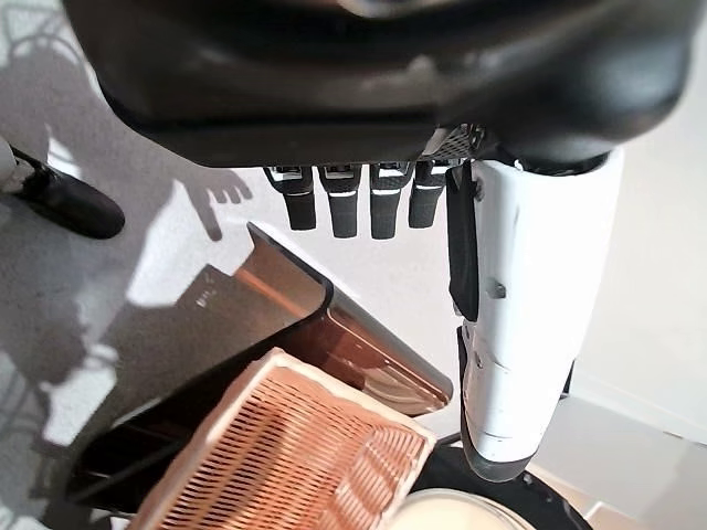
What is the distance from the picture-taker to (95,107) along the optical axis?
41.1cm

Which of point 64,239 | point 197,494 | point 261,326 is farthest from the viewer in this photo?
point 261,326

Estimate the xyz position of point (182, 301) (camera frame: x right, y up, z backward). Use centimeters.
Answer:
(-24.9, -5.9, -49.2)

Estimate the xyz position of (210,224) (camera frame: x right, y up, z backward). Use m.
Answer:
(-0.216, 0.049, -0.503)

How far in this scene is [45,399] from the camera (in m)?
0.417

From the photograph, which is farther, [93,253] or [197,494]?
[93,253]

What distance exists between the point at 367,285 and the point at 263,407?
15.78 inches

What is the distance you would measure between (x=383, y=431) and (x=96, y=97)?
0.494m

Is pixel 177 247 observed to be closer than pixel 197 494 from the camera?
No

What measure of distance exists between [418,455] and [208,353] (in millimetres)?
333

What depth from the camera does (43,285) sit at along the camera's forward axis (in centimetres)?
40.3

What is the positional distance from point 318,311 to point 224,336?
0.973 feet

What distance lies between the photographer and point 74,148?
405 mm

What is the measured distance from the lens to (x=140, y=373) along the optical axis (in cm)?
47.2

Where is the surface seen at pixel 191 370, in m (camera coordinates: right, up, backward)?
(-0.245, -0.159, -0.509)

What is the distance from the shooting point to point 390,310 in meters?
0.728

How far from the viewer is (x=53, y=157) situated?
39.5 cm

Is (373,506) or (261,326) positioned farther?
(261,326)

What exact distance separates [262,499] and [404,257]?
1.636 feet

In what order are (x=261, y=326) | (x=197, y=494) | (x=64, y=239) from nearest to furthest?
(x=197, y=494) < (x=64, y=239) < (x=261, y=326)

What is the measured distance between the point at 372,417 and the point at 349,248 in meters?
0.358

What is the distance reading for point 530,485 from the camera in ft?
1.531

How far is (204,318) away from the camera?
511 millimetres
